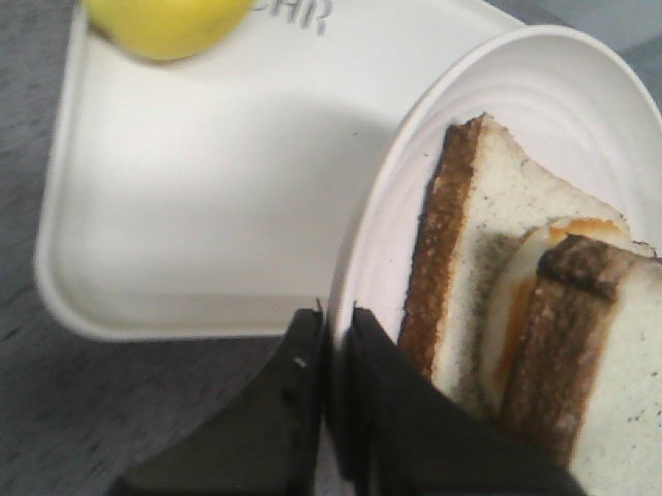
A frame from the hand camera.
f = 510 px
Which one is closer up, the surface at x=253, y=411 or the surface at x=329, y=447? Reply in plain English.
It's the surface at x=253, y=411.
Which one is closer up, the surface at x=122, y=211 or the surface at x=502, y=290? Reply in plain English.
It's the surface at x=502, y=290.
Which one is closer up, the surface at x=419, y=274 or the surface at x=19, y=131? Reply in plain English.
It's the surface at x=419, y=274.
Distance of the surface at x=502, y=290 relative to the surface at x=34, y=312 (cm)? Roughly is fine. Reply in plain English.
My estimate is 18 centimetres.
